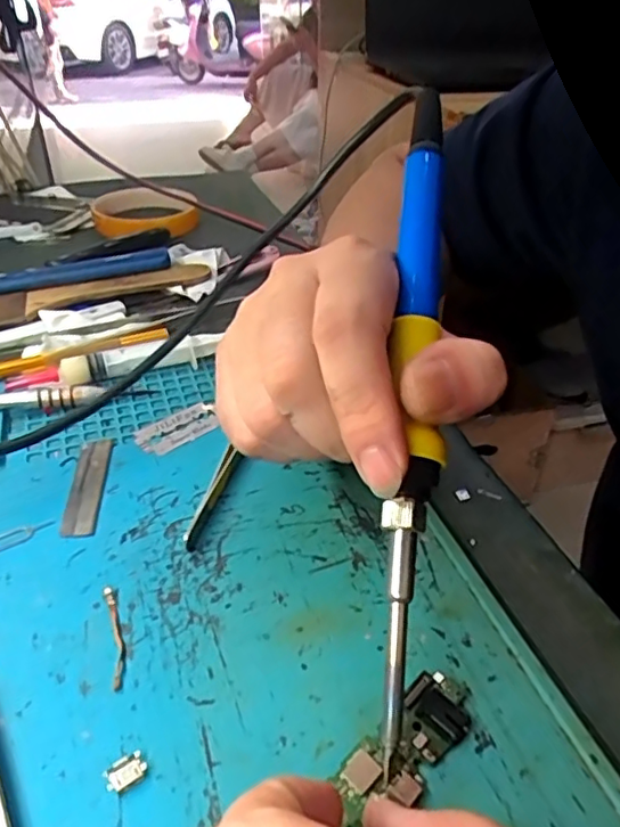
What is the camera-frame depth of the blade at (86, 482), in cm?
26.3
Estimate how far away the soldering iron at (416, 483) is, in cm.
19.5
